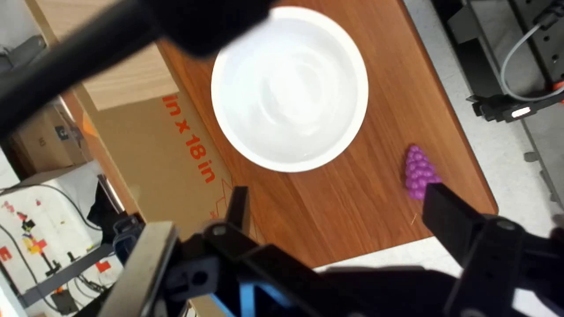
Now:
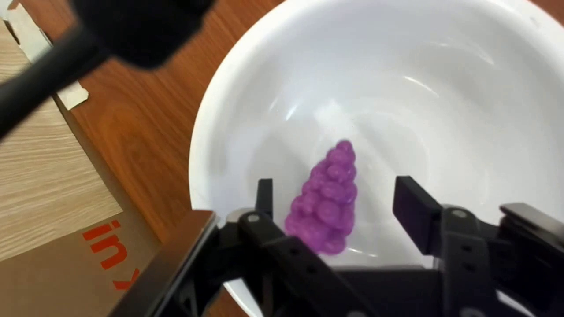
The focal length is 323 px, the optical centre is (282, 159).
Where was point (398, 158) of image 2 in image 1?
[317, 89]
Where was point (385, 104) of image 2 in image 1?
[315, 61]
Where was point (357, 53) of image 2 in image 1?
[302, 33]
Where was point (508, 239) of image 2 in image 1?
on the gripper
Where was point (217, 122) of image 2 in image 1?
[230, 58]
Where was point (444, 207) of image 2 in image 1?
on the gripper
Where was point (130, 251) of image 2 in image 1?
[185, 112]
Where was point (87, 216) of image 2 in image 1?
[165, 91]
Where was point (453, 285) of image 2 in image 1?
on the gripper
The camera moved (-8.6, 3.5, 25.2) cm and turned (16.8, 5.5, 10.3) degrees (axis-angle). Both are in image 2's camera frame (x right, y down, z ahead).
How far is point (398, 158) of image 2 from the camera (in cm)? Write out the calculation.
Same point in image 1: (317, 89)
Lens distortion: small
Without the rotation = (317, 89) rotated by (-16.8, -5.5, -10.3) degrees = (281, 182)
Disparity in x = 281 − 398 = -117 px
Pixels from centre = 281 − 282 = -1 px
Depth = (focal length × move right − pixels from centre × move ahead) ÷ disparity = (323 × (-8.6) − (-1) × 25.2) ÷ (-117) = (-2777.8 − (-25.2)) ÷ (-117) = -2752.6 ÷ (-117) = 23.5 cm
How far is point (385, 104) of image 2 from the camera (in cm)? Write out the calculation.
Same point in image 1: (315, 61)
Lens distortion: small
Without the rotation = (315, 61) rotated by (-16.8, -5.5, -10.3) degrees = (274, 157)
Disparity in x = 274 − 385 = -111 px
Pixels from centre = 274 − 282 = -8 px
Depth = (focal length × move right − pixels from centre × move ahead) ÷ disparity = (323 × (-8.6) − (-8) × 25.2) ÷ (-111) = (-2777.8 − (-201.6)) ÷ (-111) = -2576.2 ÷ (-111) = 23.2 cm
